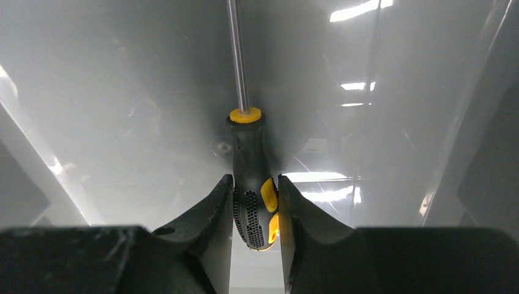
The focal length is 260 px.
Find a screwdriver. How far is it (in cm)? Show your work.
Position in the image: (254, 195)
Edge pixels: (229, 126), (265, 124)
Span in pixels = sqrt((265 - 229)^2 + (126 - 124)^2) = 36 px
Actual span ≈ 1.7 cm
Distance = focal length * actual span / span in pixels = 260 * 1.7 / 36 = 12.3 cm
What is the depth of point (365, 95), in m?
0.131
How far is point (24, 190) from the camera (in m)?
0.163
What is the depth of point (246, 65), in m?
0.126
